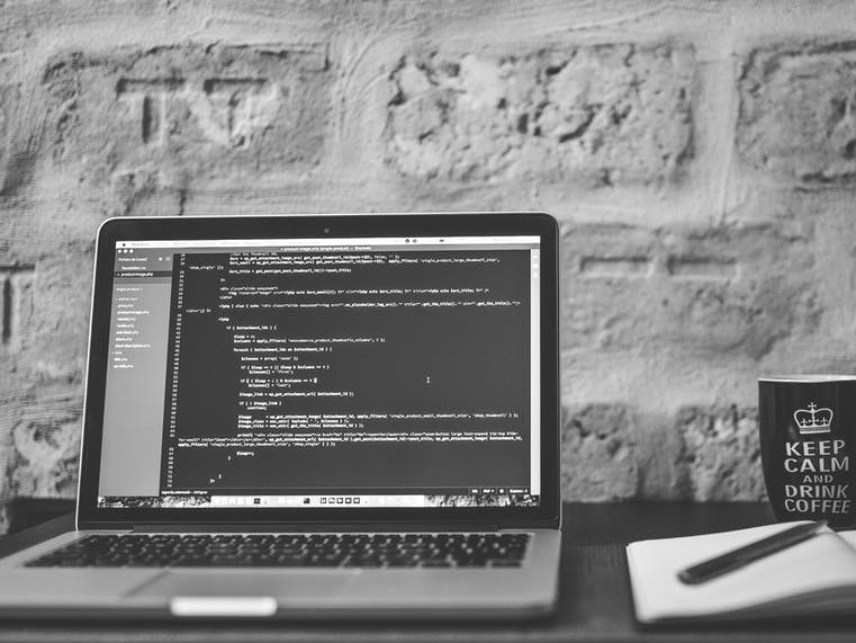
> The length of the laptop keyboard is what?
I make the laptop keyboard about 26.5 cm.
> Of the laptop keyboard and the black ceramic mug, which has the smaller depth?
The laptop keyboard is nearer.
> Camera-to-laptop @ [305, 423] range?
It's about 67.1 cm away.
